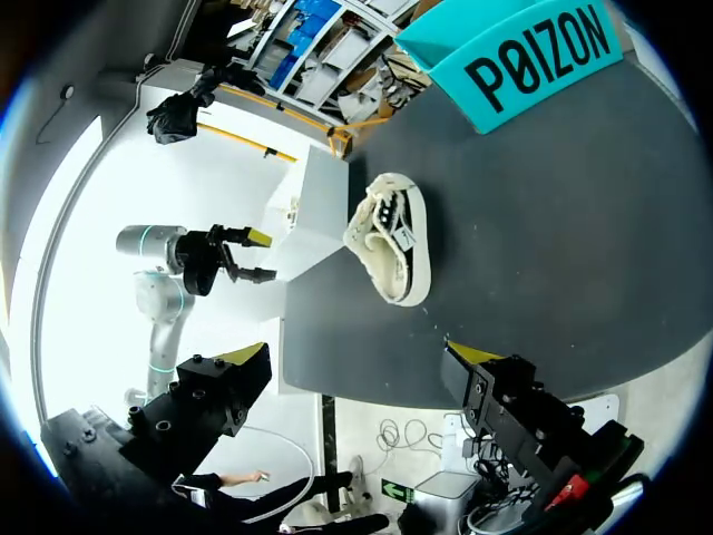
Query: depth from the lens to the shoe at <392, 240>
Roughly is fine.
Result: about 0.34 metres
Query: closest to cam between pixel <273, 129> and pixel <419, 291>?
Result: pixel <419, 291>
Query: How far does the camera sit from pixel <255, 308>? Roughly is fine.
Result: about 1.48 metres
